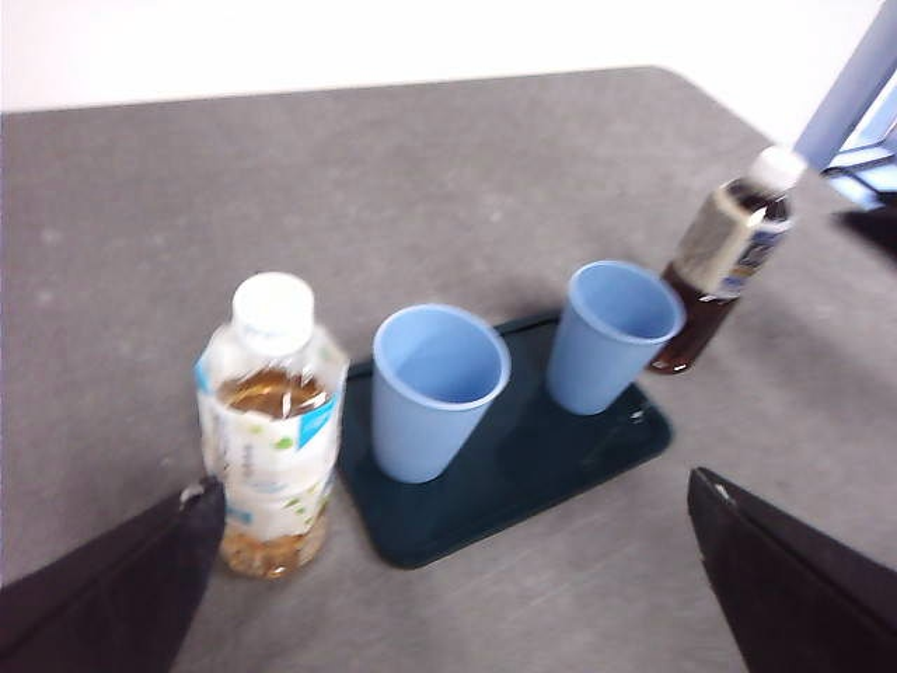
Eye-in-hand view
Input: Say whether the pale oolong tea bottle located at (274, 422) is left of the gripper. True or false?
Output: true
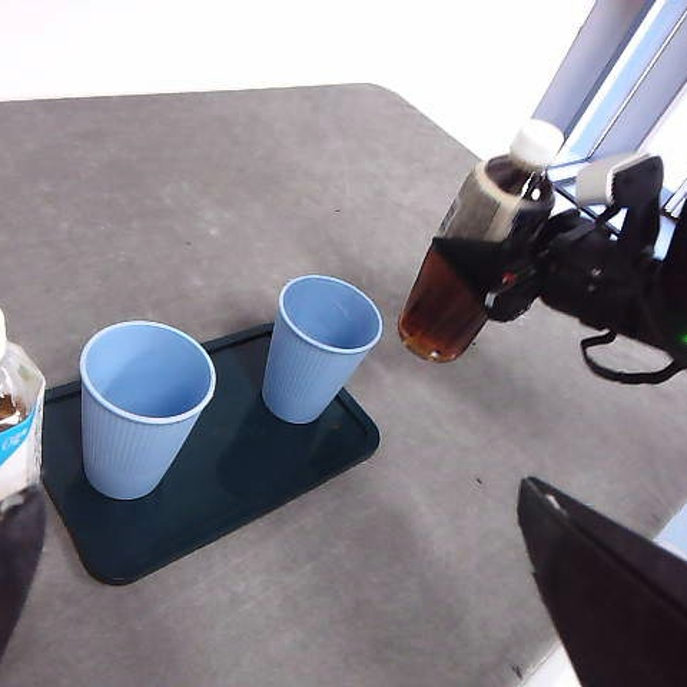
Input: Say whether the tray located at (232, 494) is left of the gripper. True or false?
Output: true
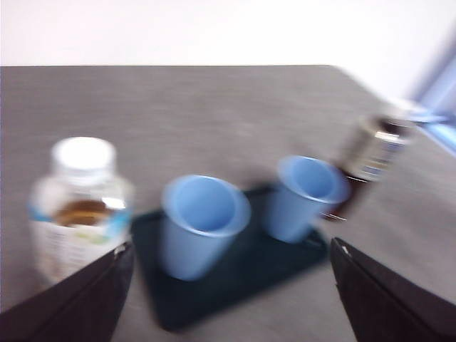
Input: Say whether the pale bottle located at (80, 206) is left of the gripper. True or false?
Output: true
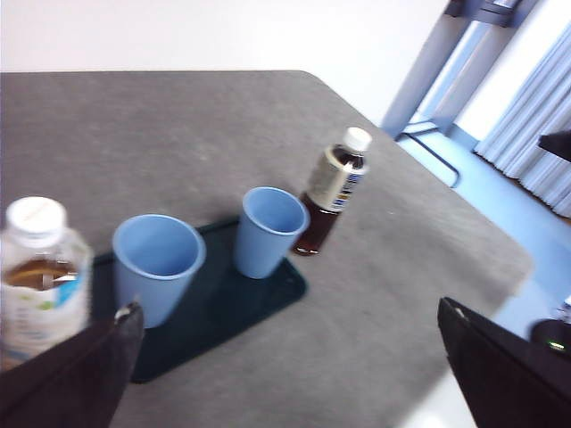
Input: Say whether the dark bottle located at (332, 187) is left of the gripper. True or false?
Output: false
